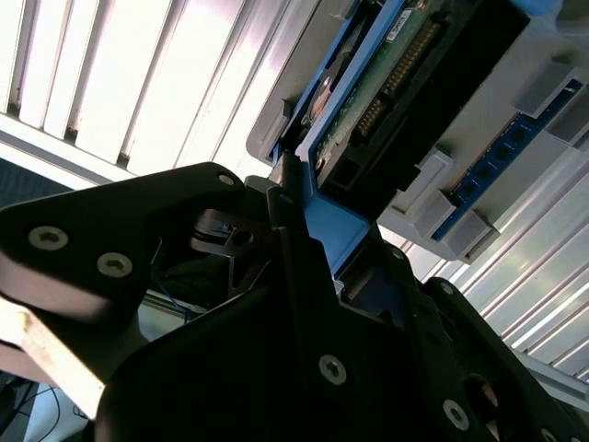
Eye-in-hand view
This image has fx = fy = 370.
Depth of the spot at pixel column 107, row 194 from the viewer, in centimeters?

8.3 centimeters.

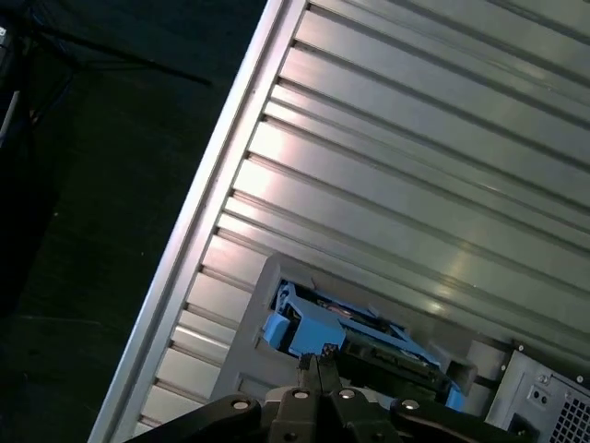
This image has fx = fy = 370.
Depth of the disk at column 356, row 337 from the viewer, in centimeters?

21.4 centimeters.

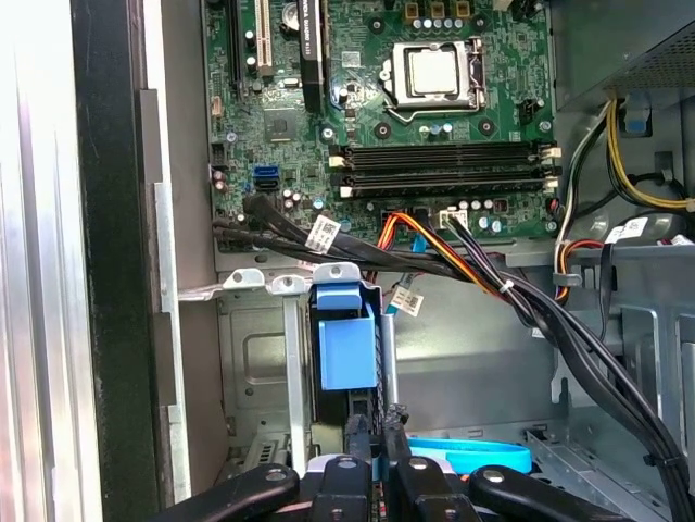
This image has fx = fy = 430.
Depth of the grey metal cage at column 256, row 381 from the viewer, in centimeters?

31.2 centimeters.

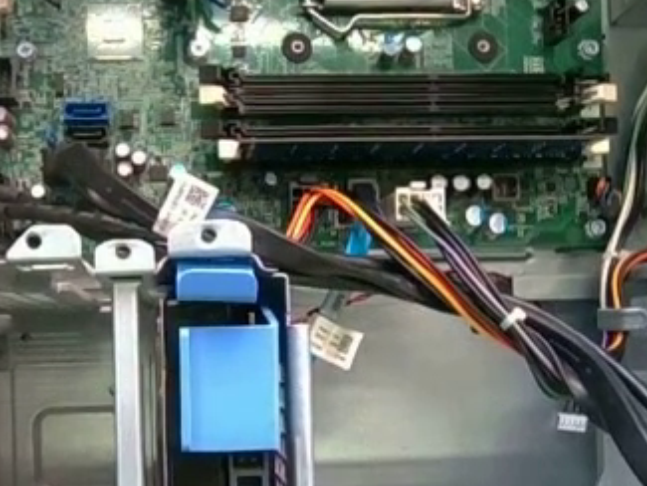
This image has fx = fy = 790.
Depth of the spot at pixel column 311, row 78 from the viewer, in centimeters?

31.4 centimeters.

